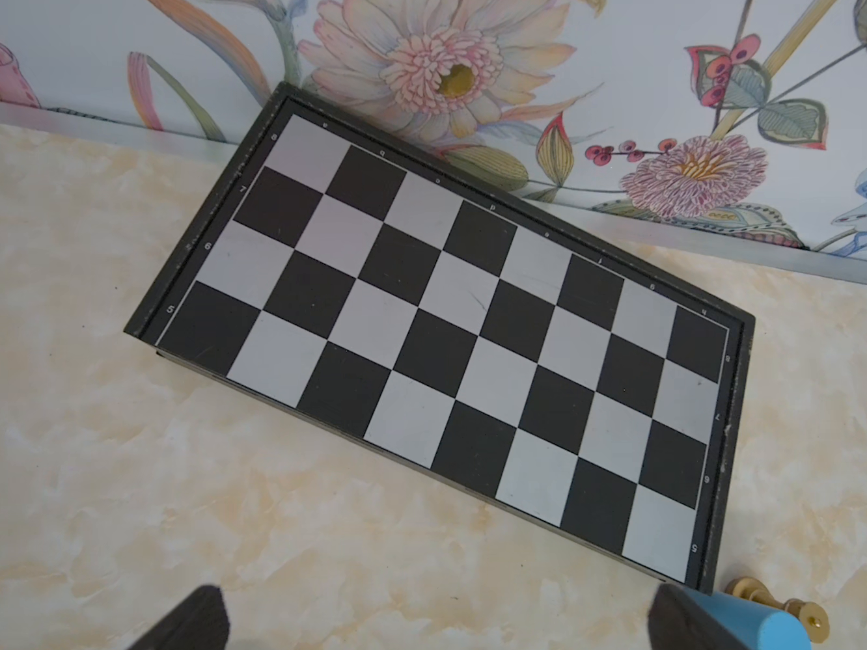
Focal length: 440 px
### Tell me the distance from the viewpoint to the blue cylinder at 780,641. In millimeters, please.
206 millimeters

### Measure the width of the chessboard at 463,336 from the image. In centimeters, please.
15.6 centimeters

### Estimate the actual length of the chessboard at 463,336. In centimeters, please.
31.3 centimeters

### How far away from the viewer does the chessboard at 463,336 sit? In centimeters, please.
23.6 centimeters

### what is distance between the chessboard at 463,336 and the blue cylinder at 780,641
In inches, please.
8.0 inches

